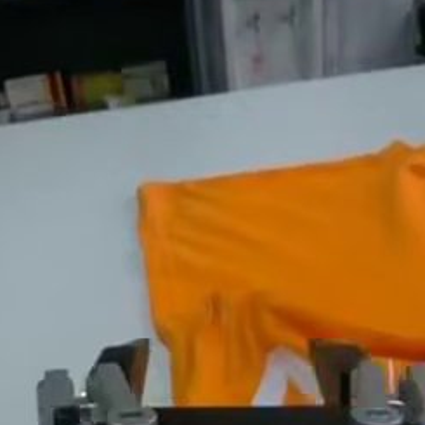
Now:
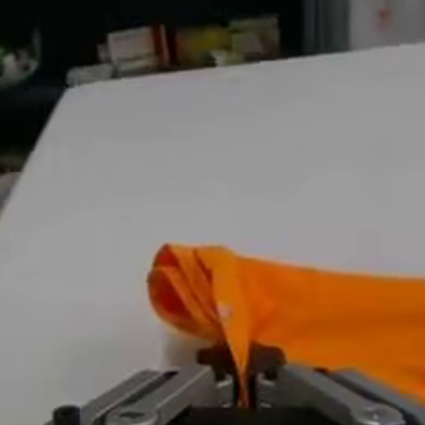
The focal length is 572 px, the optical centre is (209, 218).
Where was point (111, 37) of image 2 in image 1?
[8, 84]
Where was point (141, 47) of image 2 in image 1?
[38, 93]
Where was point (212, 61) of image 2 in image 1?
[105, 104]
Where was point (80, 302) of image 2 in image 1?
out of view
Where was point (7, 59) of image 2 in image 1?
out of view
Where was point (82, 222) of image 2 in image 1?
out of view
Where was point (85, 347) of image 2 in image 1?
out of view
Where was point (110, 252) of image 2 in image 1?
out of view
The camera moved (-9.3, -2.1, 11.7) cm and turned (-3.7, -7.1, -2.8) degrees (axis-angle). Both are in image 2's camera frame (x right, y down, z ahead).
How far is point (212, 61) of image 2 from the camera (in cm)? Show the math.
Same point in image 1: (105, 104)
Lens distortion: small
Corrected for the turn = (105, 104) rotated by (3.7, 7.1, 2.8) degrees = (183, 64)
Parallax in x = 183 - 212 = -29 px
Pixels from centre = 183 - 209 = -26 px
Depth = (focal length * move right - pixels from centre * move ahead) / parallax = (572 * (-9.3) - (-26) * 11.7) / (-29) = (-5319.6 - (-304.2)) / (-29) = -5015.4 / (-29) = 172.9 cm
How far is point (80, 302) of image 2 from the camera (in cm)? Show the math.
Same point in image 1: out of view, so can't triangulate
Estimated depth: about 30.5 cm
